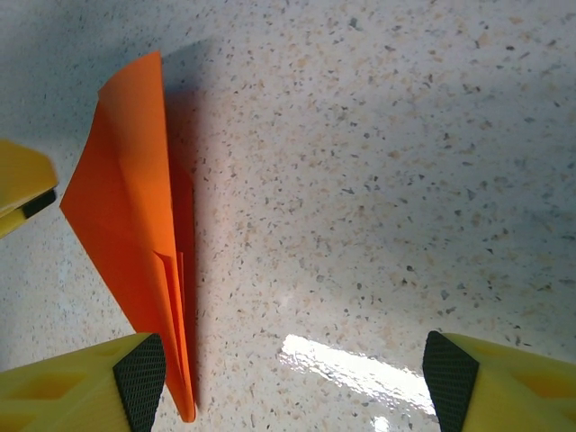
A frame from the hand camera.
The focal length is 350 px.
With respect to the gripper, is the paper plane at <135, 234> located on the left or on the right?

left

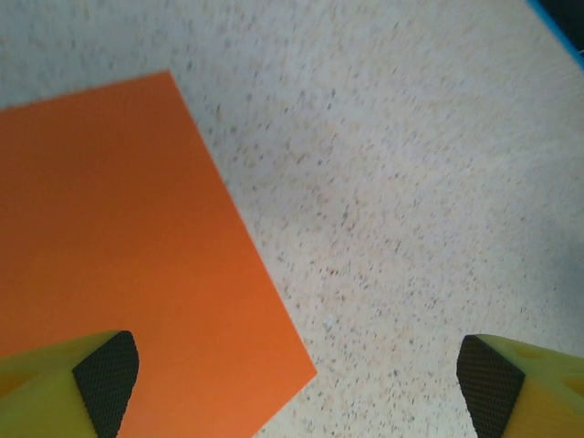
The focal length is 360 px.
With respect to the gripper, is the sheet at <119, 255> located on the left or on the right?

left

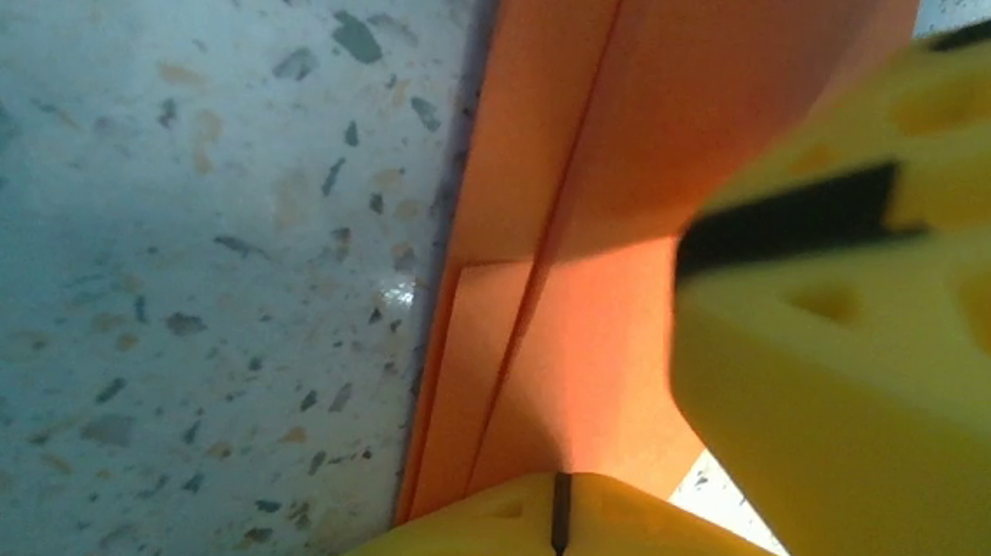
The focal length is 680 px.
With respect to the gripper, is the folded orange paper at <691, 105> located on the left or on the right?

right

